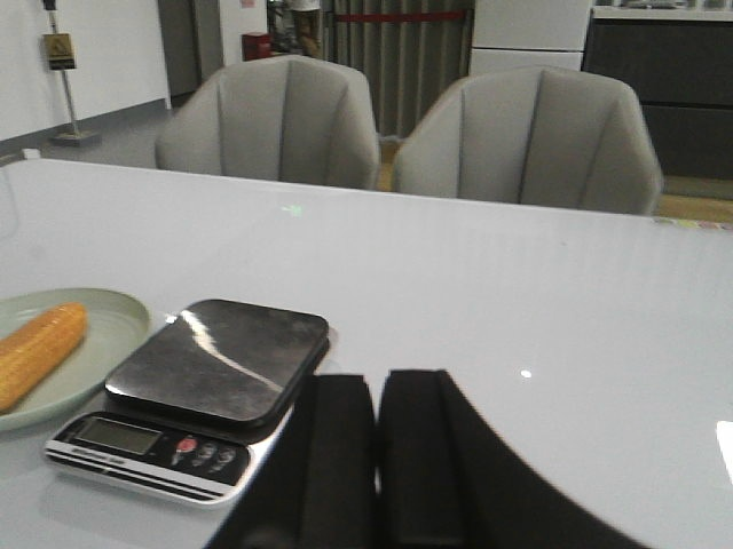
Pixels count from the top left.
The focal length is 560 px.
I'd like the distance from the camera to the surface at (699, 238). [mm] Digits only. 739
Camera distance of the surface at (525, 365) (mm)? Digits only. 496
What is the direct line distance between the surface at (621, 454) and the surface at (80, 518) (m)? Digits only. 0.363
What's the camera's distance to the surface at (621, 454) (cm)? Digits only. 40.3
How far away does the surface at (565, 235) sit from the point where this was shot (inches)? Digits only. 29.6
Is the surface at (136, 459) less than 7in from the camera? No
